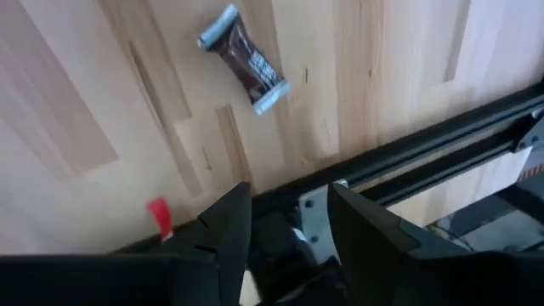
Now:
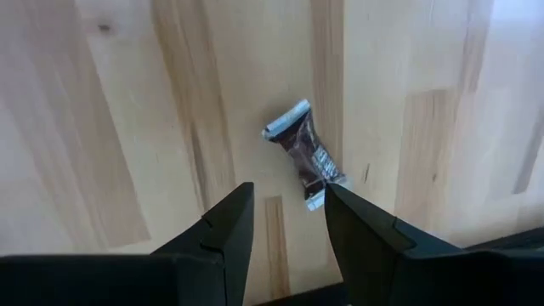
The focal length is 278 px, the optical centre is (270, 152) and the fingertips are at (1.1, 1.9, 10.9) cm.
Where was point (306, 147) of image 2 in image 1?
[240, 52]
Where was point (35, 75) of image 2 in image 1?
out of view
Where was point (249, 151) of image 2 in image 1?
[191, 64]
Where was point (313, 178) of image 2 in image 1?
[254, 83]
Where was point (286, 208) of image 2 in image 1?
[236, 116]
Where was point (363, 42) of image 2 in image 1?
out of view
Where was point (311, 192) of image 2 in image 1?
[256, 97]
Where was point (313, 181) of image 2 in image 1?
[255, 86]
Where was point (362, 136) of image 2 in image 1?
[295, 38]
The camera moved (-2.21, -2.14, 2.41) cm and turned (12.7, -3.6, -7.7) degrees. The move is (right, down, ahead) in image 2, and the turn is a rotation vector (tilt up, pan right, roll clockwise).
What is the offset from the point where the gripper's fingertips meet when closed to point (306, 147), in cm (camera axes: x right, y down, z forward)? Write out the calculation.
Same point in image 1: (240, 52)
Lens distortion: small
Corrected for the turn = (240, 52) rotated by (-12.7, 3.6, 7.7) degrees = (268, 116)
Shift in x = 268 - 306 = -38 px
Pixels from centre = 268 - 270 = -2 px
Depth = (focal length * move right - pixels from centre * move ahead) / shift = (278 * (-2.21) - (-2) * 2.41) / (-38) = (-614.38 - (-4.82)) / (-38) = -609.56 / (-38) = 16.0 cm
Right of the camera = (x - centre x) * depth / focal length = (306 - 270) * 16.0 / 278 = 2.1 cm
Down from the camera = (y - centre y) * depth / focal length = (147 - 152) * 16.0 / 278 = -0.3 cm
From the fingertips = (right, down, depth) - fingertips = (2.1, -0.3, 16.0) - (1.1, 1.9, 10.9) = (1.0, -2.2, 5.1) cm
Would the fingertips close on that exact spot? no
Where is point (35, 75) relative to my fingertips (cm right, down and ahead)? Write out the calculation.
Same point in image 1: out of view, so can't triangulate
Depth by eye: about 13.1 cm
Right of the camera: about -11.3 cm
Down from the camera: about -3.7 cm
From the fingertips = (right, down, depth) - fingertips = (-11.3, -3.7, 13.1) - (1.1, 1.9, 10.9) = (-12.4, -5.6, 2.2) cm
Would the fingertips close on that exact spot? no
